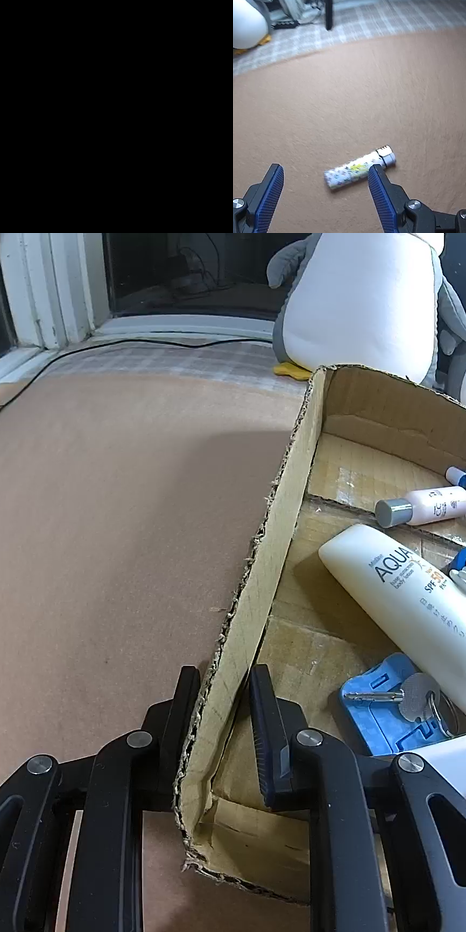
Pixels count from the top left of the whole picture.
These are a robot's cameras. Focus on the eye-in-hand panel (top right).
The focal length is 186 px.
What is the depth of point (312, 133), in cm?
25.0
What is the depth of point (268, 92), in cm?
31.1
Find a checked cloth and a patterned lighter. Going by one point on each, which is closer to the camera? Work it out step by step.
Checked cloth: pixel (385, 19), depth ≈ 33.2 cm
Patterned lighter: pixel (359, 168), depth ≈ 20.1 cm
Compare the depths: 20.1 < 33.2
Closer to the camera: patterned lighter
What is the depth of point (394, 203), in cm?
7.6
